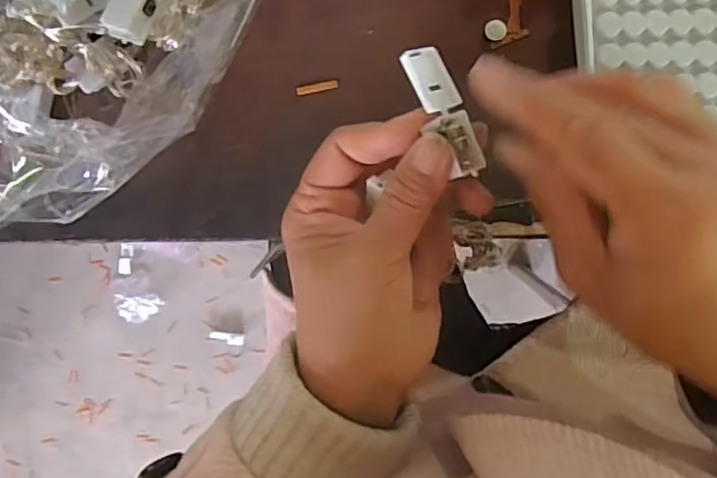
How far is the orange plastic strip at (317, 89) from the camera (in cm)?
33.7
